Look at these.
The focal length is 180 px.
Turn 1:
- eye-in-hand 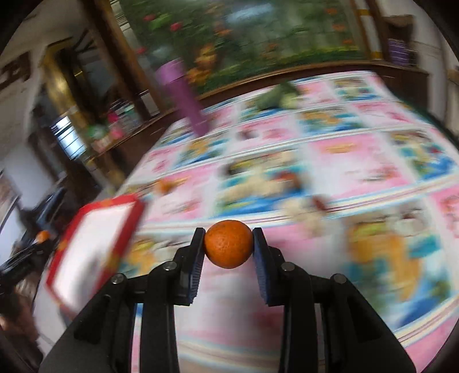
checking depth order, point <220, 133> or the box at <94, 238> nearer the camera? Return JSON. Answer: {"value": "box at <94, 238>"}
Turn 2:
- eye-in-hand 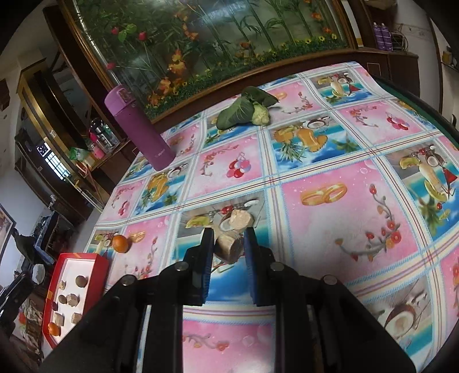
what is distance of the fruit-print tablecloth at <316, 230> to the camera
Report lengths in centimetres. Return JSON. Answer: {"value_cm": 14.8}
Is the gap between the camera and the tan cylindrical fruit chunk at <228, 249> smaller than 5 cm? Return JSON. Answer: {"value": false}
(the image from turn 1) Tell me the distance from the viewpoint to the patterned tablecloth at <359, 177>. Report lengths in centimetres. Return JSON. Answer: {"value_cm": 17.5}
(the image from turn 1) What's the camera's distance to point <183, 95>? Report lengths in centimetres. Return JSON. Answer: {"value_cm": 38.9}
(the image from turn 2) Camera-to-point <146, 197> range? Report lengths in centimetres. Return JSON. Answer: {"value_cm": 34.1}
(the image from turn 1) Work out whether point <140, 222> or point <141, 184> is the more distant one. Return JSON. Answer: {"value": "point <141, 184>"}
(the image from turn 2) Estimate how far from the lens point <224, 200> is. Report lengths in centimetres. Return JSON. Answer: {"value_cm": 23.0}
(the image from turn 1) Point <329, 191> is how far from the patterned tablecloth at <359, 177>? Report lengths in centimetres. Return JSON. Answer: {"value_cm": 4.8}
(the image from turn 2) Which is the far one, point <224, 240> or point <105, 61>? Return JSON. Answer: {"value": "point <105, 61>"}
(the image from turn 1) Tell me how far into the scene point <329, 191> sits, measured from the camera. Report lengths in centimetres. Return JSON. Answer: {"value_cm": 18.2}
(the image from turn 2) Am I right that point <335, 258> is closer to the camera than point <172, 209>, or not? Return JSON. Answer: {"value": true}
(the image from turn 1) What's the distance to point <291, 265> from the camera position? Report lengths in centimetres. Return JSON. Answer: {"value_cm": 7.6}
